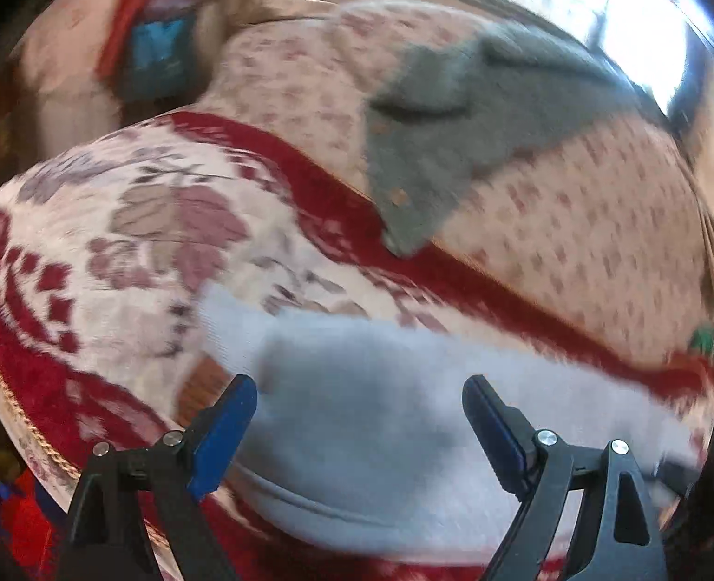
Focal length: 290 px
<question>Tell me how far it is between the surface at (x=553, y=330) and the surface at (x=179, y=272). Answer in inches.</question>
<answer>22.5 inches</answer>
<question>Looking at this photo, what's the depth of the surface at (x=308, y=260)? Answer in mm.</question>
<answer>369 millimetres</answer>
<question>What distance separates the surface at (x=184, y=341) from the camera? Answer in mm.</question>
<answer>213 millimetres</answer>
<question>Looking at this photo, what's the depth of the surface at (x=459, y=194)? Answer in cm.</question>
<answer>41.3 centimetres</answer>
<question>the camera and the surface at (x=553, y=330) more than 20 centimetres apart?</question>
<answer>yes</answer>
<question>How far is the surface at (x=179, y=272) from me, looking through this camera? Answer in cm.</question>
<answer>21.9 centimetres</answer>
